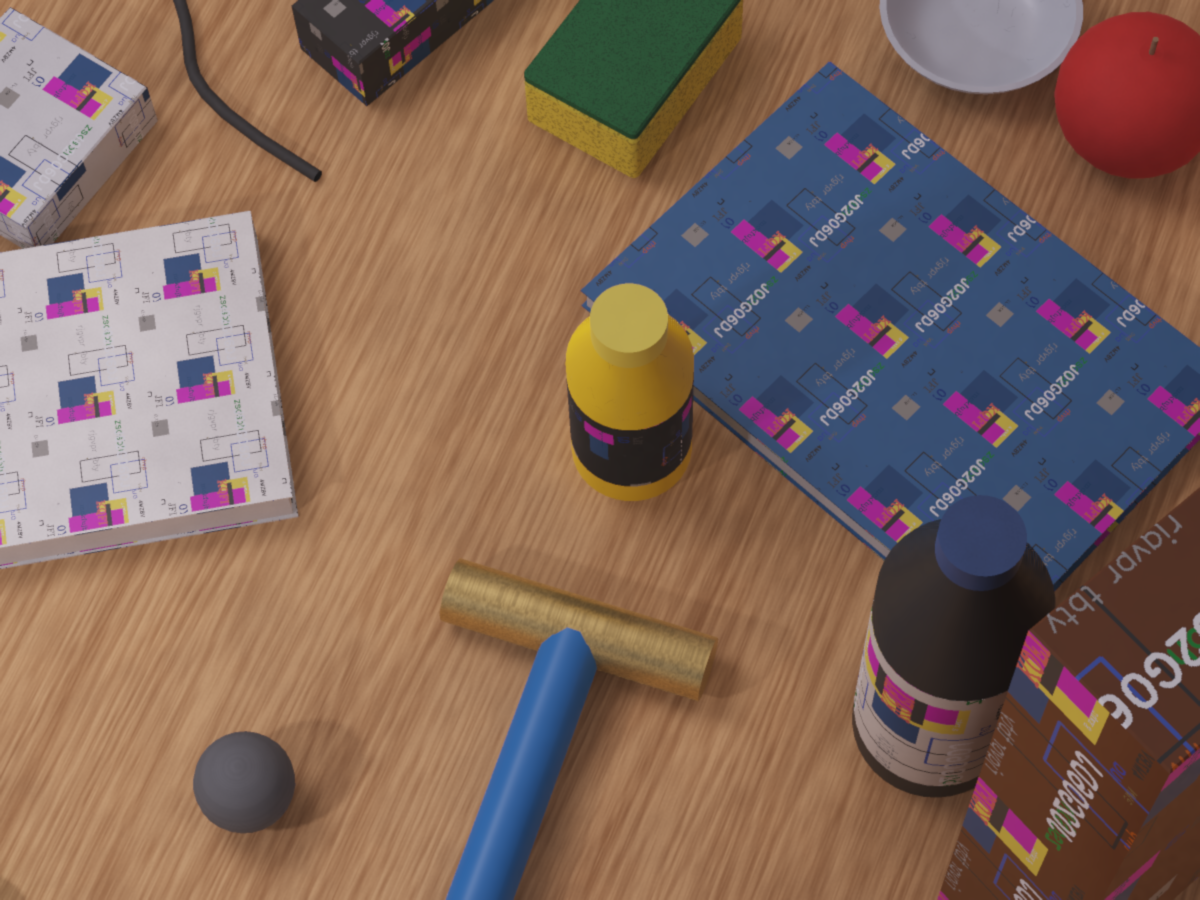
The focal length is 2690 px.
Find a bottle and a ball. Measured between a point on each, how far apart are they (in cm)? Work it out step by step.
Bottle: at (630, 395), depth ≈ 104.8 cm
Ball: at (244, 782), depth ≈ 103.7 cm
Offset across the image ≈ 21.1 cm
Depth offset = 104.8 - 103.7 = 1.1 cm
Total distance = √(offset across the image² + depth offset²) = √(21.1² + 1.1²) = 21.1 cm
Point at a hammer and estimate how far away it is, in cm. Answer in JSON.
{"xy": [552, 699], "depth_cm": 106.3}
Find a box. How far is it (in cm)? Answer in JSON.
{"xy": [59, 128], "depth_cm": 117.6}
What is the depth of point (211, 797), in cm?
104.0
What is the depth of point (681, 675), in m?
1.069
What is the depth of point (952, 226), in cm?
116.3
